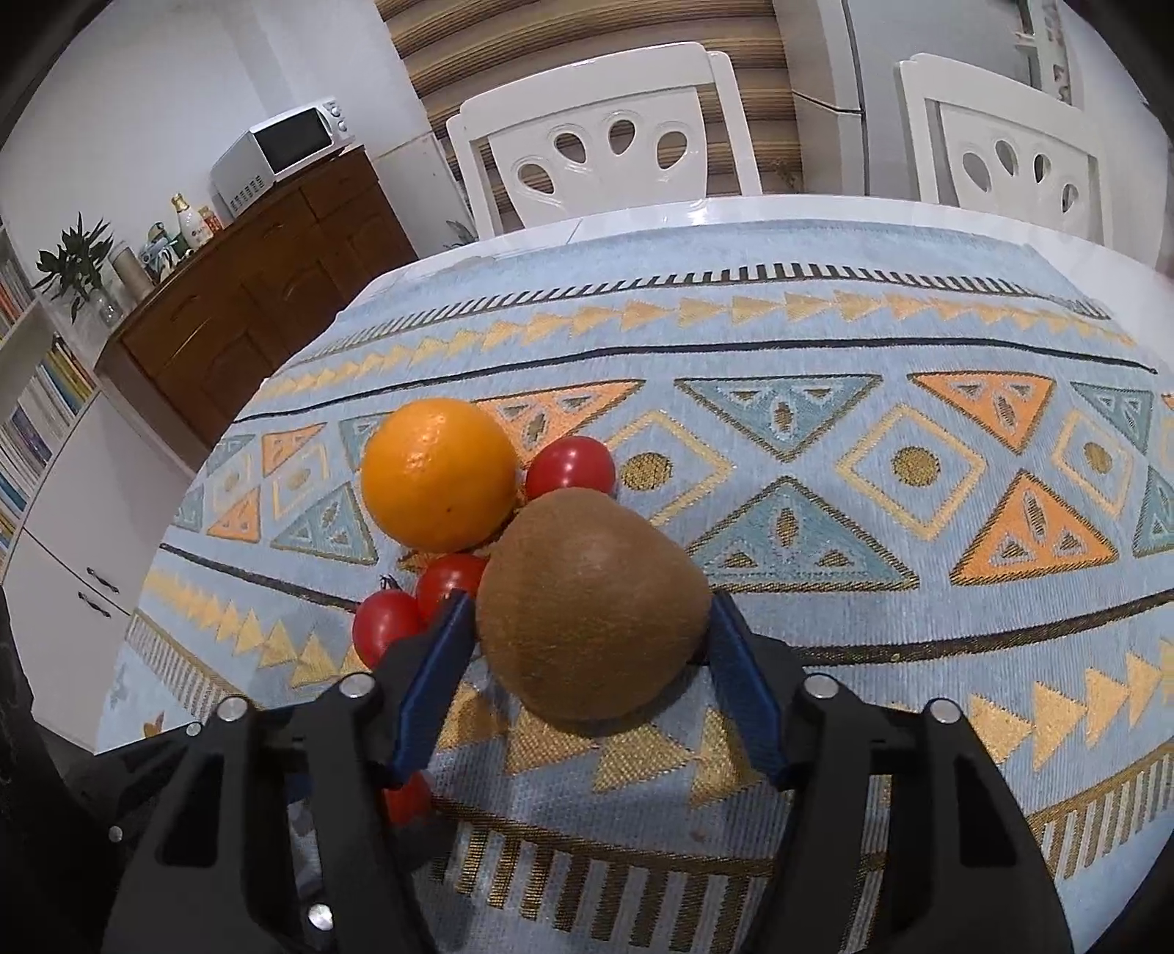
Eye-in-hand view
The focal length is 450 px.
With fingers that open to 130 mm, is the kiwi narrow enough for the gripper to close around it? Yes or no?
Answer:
yes
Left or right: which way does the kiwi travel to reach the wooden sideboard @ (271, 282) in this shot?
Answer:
left
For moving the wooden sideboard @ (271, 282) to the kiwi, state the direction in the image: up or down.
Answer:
down
